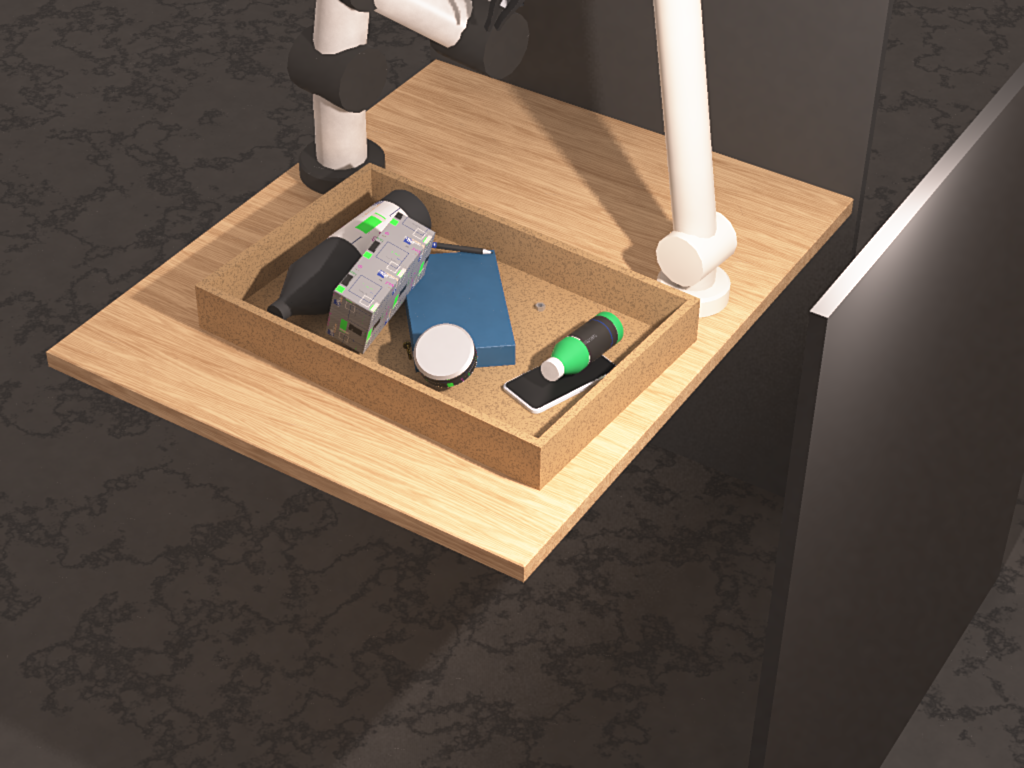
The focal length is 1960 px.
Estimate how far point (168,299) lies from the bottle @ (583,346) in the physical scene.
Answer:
0.64 metres
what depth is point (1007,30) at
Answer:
4.93 metres
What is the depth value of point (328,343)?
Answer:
2.69 metres
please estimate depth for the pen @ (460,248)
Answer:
2.92 metres
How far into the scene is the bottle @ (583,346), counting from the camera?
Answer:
2.72 metres
